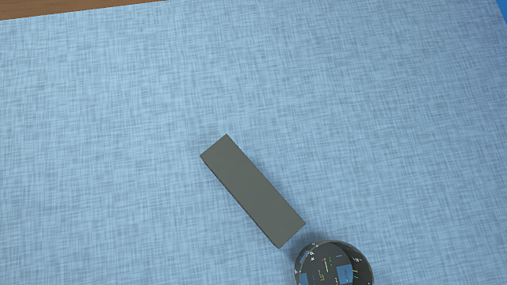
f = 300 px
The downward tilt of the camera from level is 75 deg.
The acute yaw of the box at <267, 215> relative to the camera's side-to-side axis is 49 deg.
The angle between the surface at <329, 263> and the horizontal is 0 deg.
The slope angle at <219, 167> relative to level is 0 deg.
